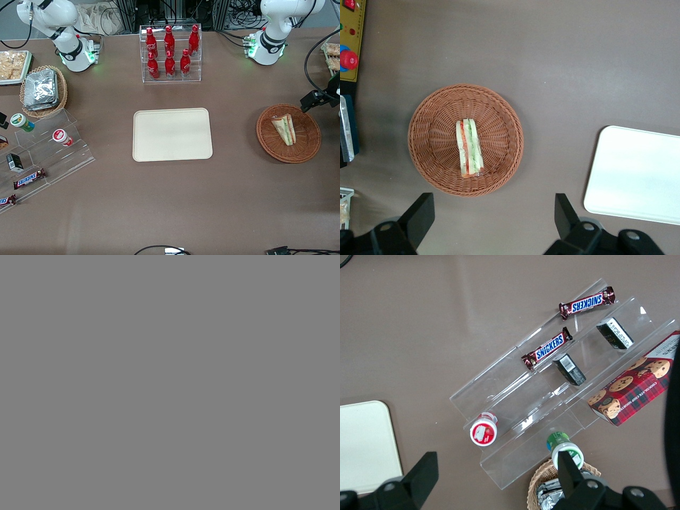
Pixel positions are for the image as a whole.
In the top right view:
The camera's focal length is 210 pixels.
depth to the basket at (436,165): 22.5 inches
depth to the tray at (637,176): 23.4 inches
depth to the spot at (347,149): 18.4 inches
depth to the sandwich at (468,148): 19.3 inches
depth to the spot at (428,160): 22.1 inches
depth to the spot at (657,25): 20.8 inches
